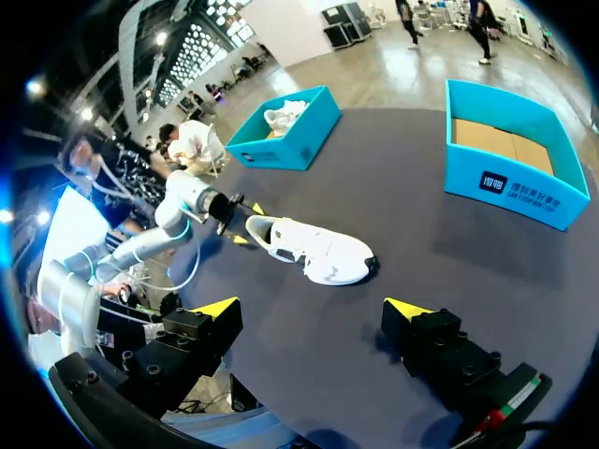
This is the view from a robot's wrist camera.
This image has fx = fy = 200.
How far away does the spot at pixel (402, 328) sit from the point where this was shot in m? Format: JSON

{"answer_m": 0.084}

Is the spot at pixel (325, 346) in front of the spot at pixel (353, 191), as seen from the camera? Format: JSON

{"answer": true}

Find the depth of the spot at pixel (381, 387). In m, please. Format: JSON

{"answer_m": 0.262}

Check which of the spot at pixel (211, 114) and the spot at pixel (423, 149) is farther from the camera. Format: JSON

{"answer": "spot at pixel (211, 114)"}

what depth is the spot at pixel (287, 340) at
In m, please. Format: JSON

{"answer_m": 0.393}

Please give distance of the spot at pixel (211, 114) from the spot at pixel (287, 340). In m, please. Format: JSON

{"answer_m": 7.433}

